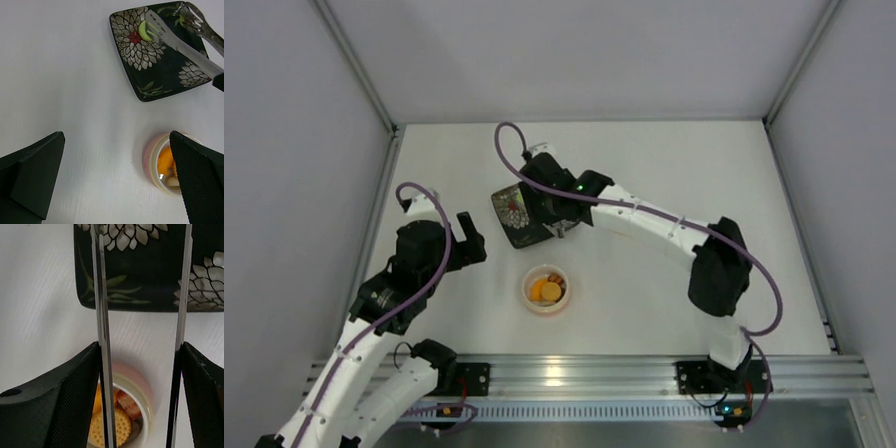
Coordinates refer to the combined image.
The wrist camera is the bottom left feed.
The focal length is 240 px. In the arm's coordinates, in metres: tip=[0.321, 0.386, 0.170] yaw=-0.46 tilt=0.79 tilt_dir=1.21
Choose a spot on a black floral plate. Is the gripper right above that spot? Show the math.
Black floral plate: at (158, 255)
Where the gripper would land: (152, 318)
Error right in the picture: about 0.007 m
Error up in the picture: about 0.075 m
Picture right, in the arm's axes = (cos(yaw), sin(yaw)) = (cos(-0.46), sin(-0.46)) = (0.896, -0.444)
Picture up, in the arm's axes = (-sin(yaw), cos(yaw)) = (0.444, 0.896)
Move = error right * picture right + error up * picture up = 0.007 * (0.896, -0.444) + 0.075 * (0.444, 0.896) = (0.040, 0.064) m
Target = tip + move = (0.321, 0.386) + (0.040, 0.064) = (0.361, 0.450) m
Distance to move = sqrt(0.040^2 + 0.064^2) = 0.075 m
Lined up (within 0.02 m)? 0.075 >= 0.02, so no
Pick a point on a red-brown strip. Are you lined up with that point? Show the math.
Red-brown strip: at (128, 404)
Where the gripper would land: (152, 318)
Error right in the picture: about -0.025 m
Error up in the picture: about -0.097 m
Picture right, in the arm's axes = (cos(yaw), sin(yaw)) = (cos(-0.46), sin(-0.46)) = (0.896, -0.444)
Picture up, in the arm's axes = (-sin(yaw), cos(yaw)) = (0.444, 0.896)
Move = error right * picture right + error up * picture up = -0.025 * (0.896, -0.444) + (-0.097) * (0.444, 0.896) = (-0.065, -0.076) m
Target = tip + move = (0.321, 0.386) + (-0.065, -0.076) = (0.256, 0.310) m
Distance to move = sqrt((-0.065)^2 + (-0.076)^2) = 0.100 m
Lined up (within 0.02 m)? 0.100 >= 0.02, so no
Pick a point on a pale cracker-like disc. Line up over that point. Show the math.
Pale cracker-like disc: at (122, 428)
Where the gripper would land: (152, 318)
Error right in the picture: about -0.030 m
Error up in the picture: about -0.123 m
Picture right, in the arm's axes = (cos(yaw), sin(yaw)) = (cos(-0.46), sin(-0.46)) = (0.896, -0.444)
Picture up, in the arm's axes = (-sin(yaw), cos(yaw)) = (0.444, 0.896)
Move = error right * picture right + error up * picture up = -0.030 * (0.896, -0.444) + (-0.123) * (0.444, 0.896) = (-0.081, -0.097) m
Target = tip + move = (0.321, 0.386) + (-0.081, -0.097) = (0.240, 0.289) m
Distance to move = sqrt((-0.081)^2 + (-0.097)^2) = 0.126 m
Lined up already (within 0.02 m)? 0.126 >= 0.02, so no
